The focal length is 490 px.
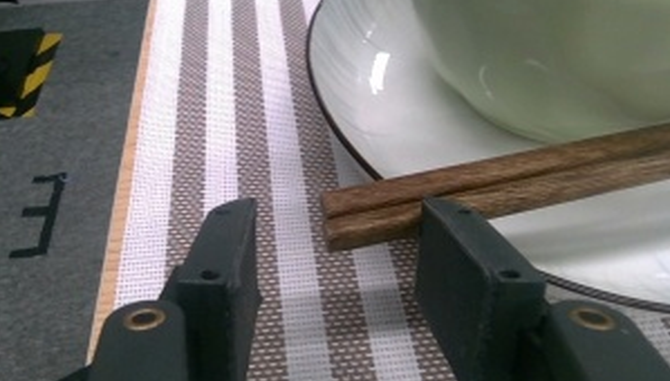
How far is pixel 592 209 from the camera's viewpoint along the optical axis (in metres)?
0.15

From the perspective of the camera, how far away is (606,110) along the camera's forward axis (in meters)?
0.14

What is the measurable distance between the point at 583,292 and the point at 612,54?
5.3 centimetres

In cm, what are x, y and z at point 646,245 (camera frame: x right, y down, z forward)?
(8.8, 1.6, 14.6)

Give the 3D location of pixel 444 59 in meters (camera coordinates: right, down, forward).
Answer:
(0.032, -0.039, 0.150)

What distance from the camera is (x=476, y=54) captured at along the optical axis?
0.14 m

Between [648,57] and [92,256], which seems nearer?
[648,57]

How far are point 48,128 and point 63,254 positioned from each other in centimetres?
35.8

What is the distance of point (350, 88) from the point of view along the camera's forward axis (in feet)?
0.57

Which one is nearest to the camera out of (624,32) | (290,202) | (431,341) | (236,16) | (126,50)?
(624,32)

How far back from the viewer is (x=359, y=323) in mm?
134

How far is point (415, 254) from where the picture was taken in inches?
5.88

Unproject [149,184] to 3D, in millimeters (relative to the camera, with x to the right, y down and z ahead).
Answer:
(-65, -2, 164)

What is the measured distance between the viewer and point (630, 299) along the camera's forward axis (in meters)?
0.11

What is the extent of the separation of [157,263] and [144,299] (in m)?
0.01

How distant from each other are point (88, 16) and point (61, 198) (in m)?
0.66

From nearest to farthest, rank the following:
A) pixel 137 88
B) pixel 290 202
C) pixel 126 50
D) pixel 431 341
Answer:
pixel 431 341 < pixel 290 202 < pixel 137 88 < pixel 126 50

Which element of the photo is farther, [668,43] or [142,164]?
[142,164]

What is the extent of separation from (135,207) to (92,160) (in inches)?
37.01

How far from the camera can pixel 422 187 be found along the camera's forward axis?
4.06 inches

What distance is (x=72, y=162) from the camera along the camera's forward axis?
0.98m

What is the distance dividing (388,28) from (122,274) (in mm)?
136

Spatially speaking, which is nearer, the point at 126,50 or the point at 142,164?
the point at 142,164
